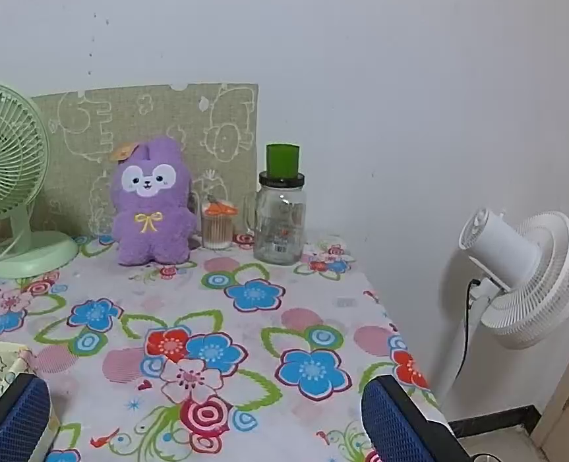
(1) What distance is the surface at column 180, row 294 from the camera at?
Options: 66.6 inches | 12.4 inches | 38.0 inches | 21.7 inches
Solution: 21.7 inches
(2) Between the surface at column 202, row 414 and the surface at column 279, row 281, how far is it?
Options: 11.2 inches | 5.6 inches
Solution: 11.2 inches
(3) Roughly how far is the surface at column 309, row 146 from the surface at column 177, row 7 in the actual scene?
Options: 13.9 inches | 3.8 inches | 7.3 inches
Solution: 13.9 inches
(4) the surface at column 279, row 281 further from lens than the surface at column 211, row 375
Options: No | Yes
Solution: Yes
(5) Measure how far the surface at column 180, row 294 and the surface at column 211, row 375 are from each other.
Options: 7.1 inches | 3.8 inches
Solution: 7.1 inches
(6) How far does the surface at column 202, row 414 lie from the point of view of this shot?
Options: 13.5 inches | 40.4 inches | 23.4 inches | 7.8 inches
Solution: 13.5 inches
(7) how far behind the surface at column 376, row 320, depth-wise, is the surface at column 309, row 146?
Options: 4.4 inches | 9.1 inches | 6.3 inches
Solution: 9.1 inches
